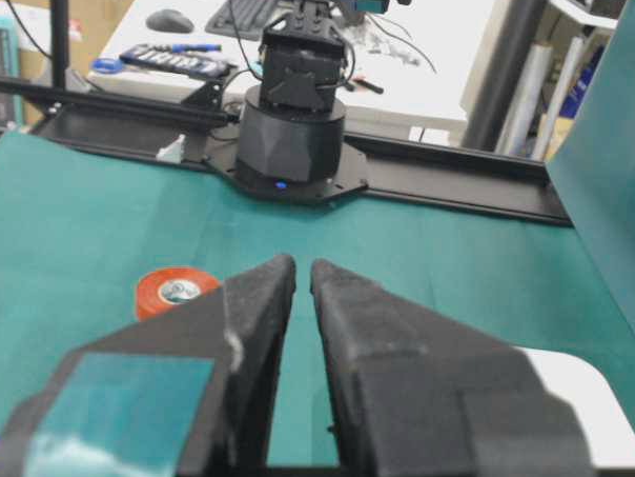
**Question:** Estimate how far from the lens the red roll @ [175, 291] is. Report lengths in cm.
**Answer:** 59.0 centimetres

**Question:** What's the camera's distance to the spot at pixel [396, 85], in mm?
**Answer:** 1488 millimetres

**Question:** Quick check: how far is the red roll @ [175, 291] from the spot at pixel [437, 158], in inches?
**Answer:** 20.0 inches

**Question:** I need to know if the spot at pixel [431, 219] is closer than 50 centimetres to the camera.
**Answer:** nope

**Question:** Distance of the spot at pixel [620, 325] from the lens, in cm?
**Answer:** 69.4 centimetres

